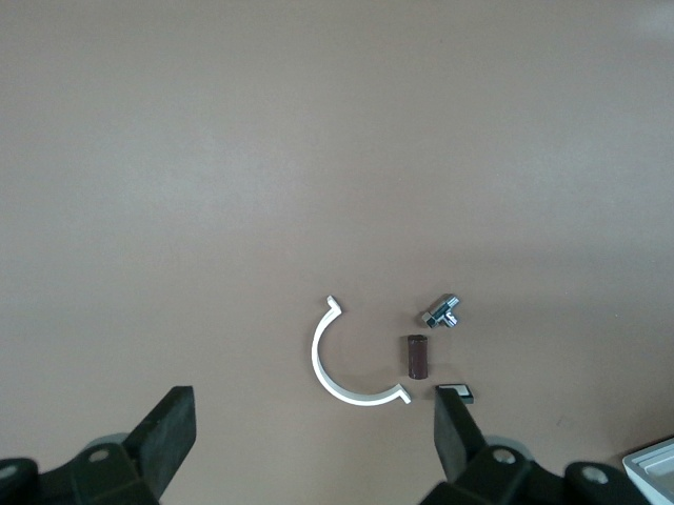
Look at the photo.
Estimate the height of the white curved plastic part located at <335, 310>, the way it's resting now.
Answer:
0.8 inches.
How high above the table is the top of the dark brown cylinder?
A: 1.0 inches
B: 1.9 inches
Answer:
A
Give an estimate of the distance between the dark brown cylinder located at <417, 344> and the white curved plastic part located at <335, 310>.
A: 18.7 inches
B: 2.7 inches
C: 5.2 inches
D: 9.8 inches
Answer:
C
